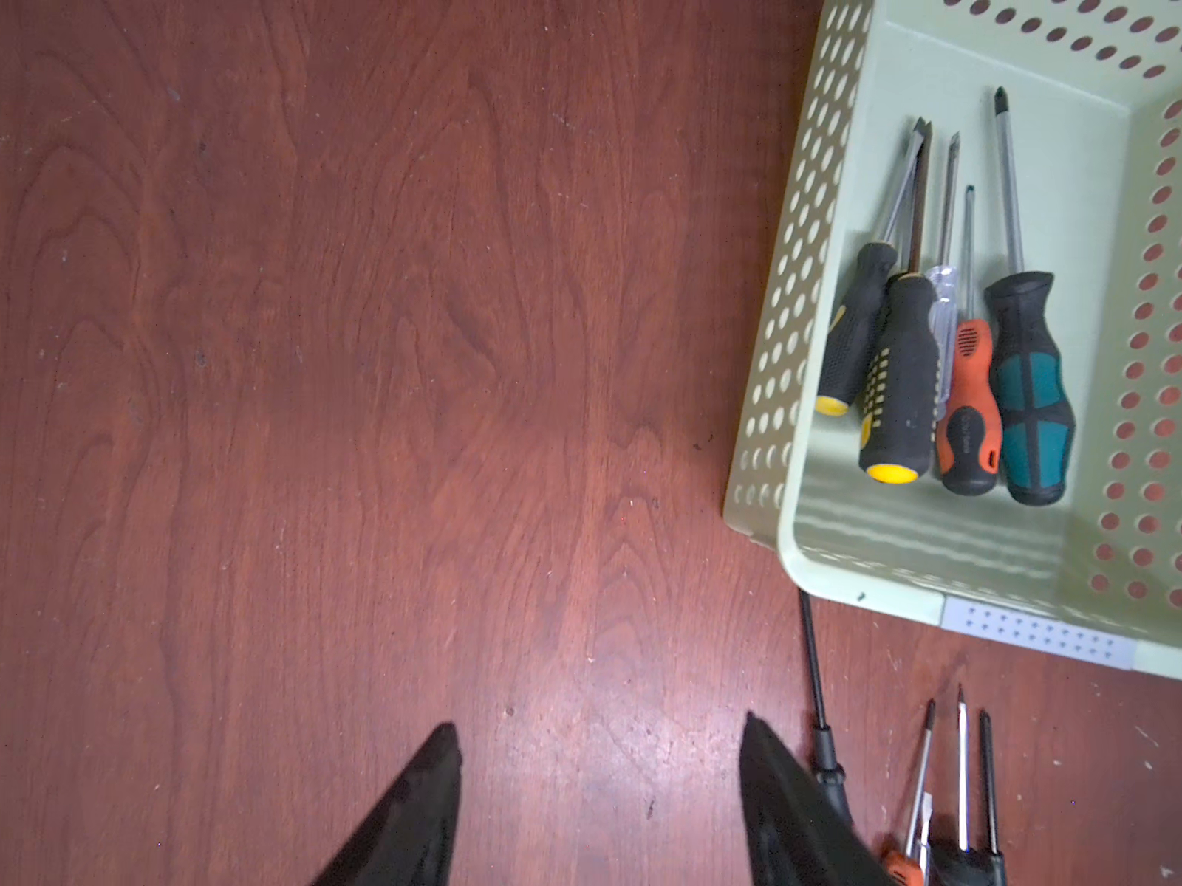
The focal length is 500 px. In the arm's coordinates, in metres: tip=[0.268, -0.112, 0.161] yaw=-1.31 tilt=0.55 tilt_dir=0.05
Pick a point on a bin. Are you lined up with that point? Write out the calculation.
Bin: at (789, 307)
Where the gripper would land: (569, 579)
Error right in the picture ≈ 0.095 m
Error up in the picture ≈ 0.116 m
Picture right, in the arm's axes = (cos(yaw), sin(yaw)) = (cos(-1.31), sin(-1.31)) = (0.258, -0.966)
Picture up, in the arm's axes = (-sin(yaw), cos(yaw)) = (0.966, 0.258)
Move = error right · picture right + error up · picture up = 0.095 · (0.258, -0.966) + 0.116 · (0.966, 0.258) = (0.137, -0.062) m
Goal = tip + move = (0.268, -0.112) + (0.137, -0.062) = (0.405, -0.174) m
Length of the move = √(0.137² + (-0.062)²) = 0.150 m
Lined up (within 0.02 m)? 0.150 ≥ 0.02, so no
